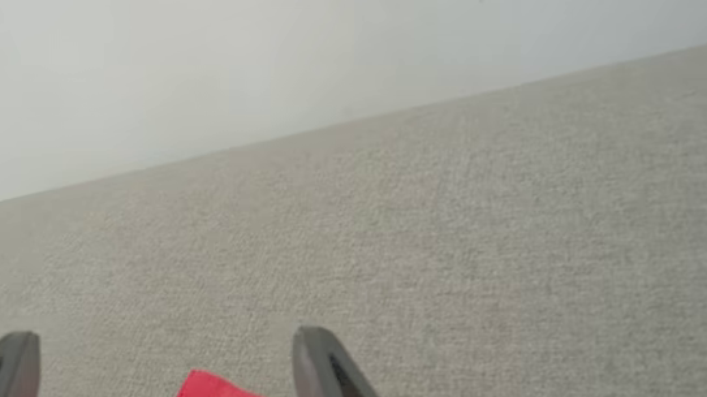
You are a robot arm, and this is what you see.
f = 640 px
- How far away does the spot at pixel (x=152, y=267) sit from the point where this was shot?
- ~0.303 m
- How far away does the spot at pixel (x=514, y=151) sit from the point where this was shot?
- ~0.302 m
- Which one is closer up, the spot at pixel (x=430, y=132) or the spot at pixel (x=119, y=132)?
- the spot at pixel (x=430, y=132)
- I need to know: is the spot at pixel (x=471, y=342) nearer the camera than the spot at pixel (x=400, y=181) is?
- yes
- how far is the spot at pixel (x=430, y=132) from the spot at pixel (x=514, y=151) in real life
- ~0.055 m
- Determine the distance from the spot at pixel (x=688, y=61) to the spot at pixel (x=471, y=342).
- ~0.190 m
- Give me the direct distance from the spot at pixel (x=119, y=132) to the spot at pixel (x=400, y=181).
- ~0.422 m
